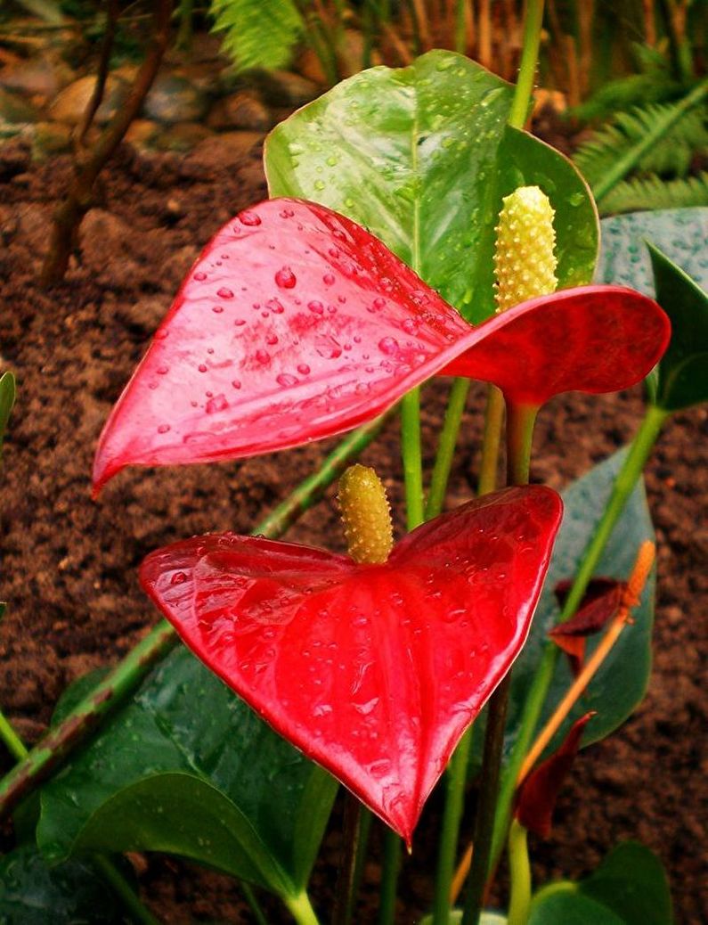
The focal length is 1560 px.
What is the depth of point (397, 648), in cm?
28.2
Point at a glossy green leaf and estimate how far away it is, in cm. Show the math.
Position in the image: (431, 170)
Edges: (292, 115), (594, 240)
Span in the image = √((594 − 292)² + (240 − 115)²) = 327 px
Real span ≈ 7.9 cm
Depth = focal length × real span ÷ span in the image = 1560 × 7.9 ÷ 327 = 37.7 cm
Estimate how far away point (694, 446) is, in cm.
57.5
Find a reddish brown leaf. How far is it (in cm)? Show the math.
Position in the image: (548, 782)
Edges: (525, 827), (586, 713)
Span in the image = √((586 − 525)² + (827 − 713)²) = 129 px
Real span ≈ 3.2 cm
Depth = focal length × real span ÷ span in the image = 1560 × 3.2 ÷ 129 = 38.7 cm
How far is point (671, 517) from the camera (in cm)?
55.2
